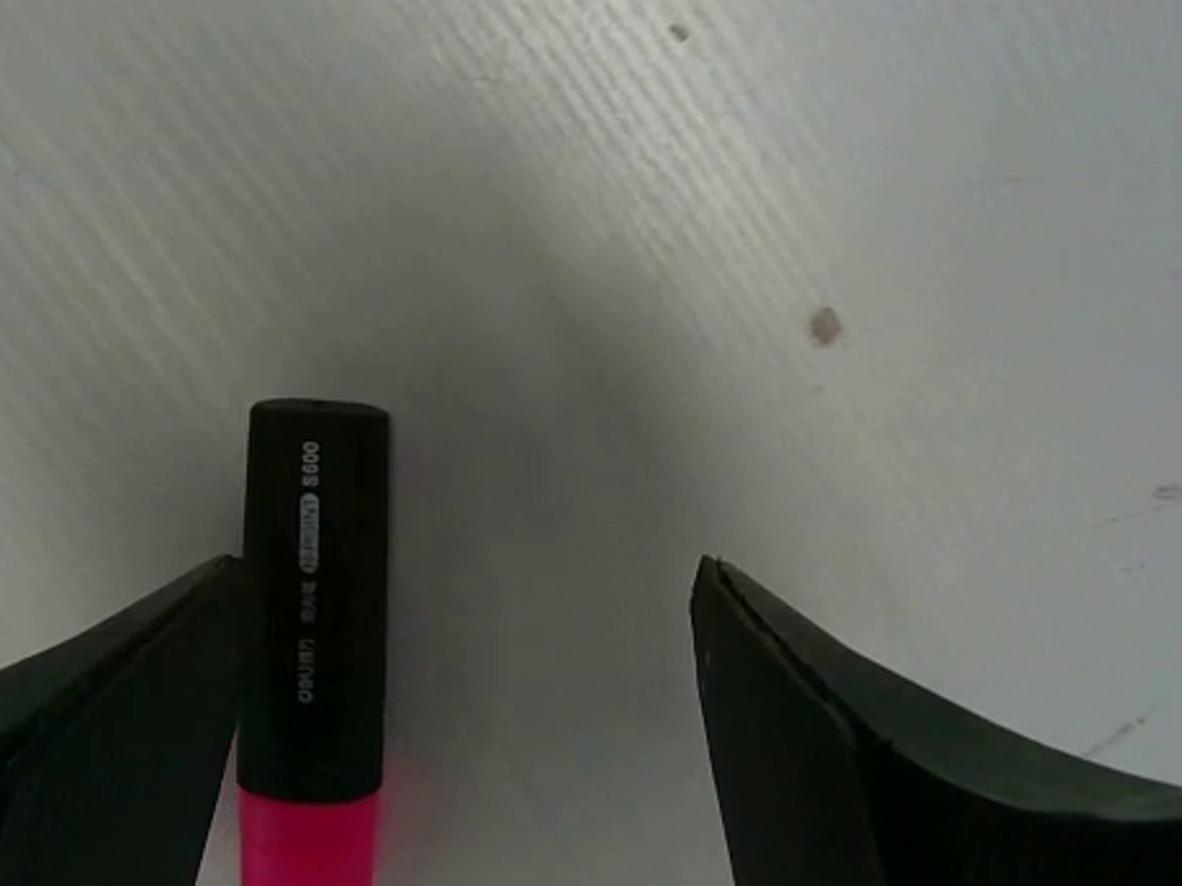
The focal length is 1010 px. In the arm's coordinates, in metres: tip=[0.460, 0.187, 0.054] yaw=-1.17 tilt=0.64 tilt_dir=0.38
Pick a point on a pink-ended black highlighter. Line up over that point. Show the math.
Pink-ended black highlighter: pixel (317, 463)
Where the gripper would land: (478, 506)
Gap right in the picture ≈ -0.027 m
Gap up in the picture ≈ 0.011 m
Picture right, in the arm's axes = (cos(yaw), sin(yaw)) = (cos(-1.17), sin(-1.17)) = (0.390, -0.921)
Picture up, in the arm's axes = (-sin(yaw), cos(yaw)) = (0.921, 0.390)
Move = gap right · picture right + gap up · picture up = -0.027 · (0.390, -0.921) + 0.011 · (0.921, 0.390) = (0.000, 0.029) m
Goal = tip + move = (0.460, 0.187) + (0.000, 0.029) = (0.460, 0.216) m
Distance to move = √(0.000² + 0.029²) = 0.029 m
Lined up already (within 0.02 m)? 0.029 ≥ 0.02, so no
